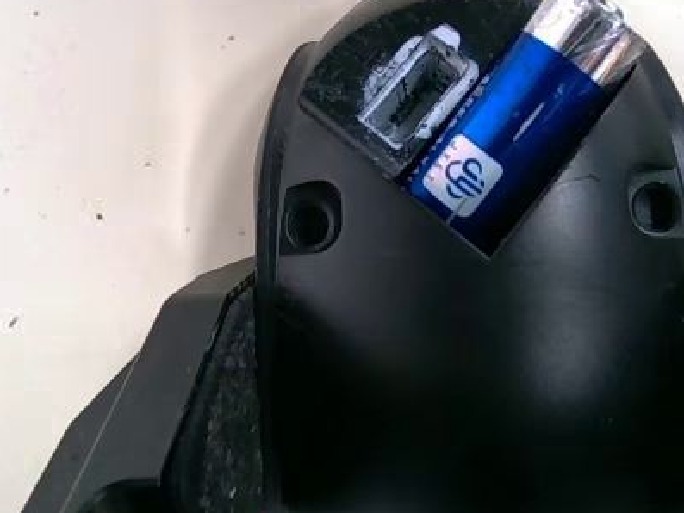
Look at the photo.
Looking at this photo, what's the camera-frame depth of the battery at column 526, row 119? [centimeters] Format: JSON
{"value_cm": 7.9}
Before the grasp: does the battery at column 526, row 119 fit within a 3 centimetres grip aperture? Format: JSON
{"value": true}
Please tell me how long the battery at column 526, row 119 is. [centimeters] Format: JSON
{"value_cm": 3.3}
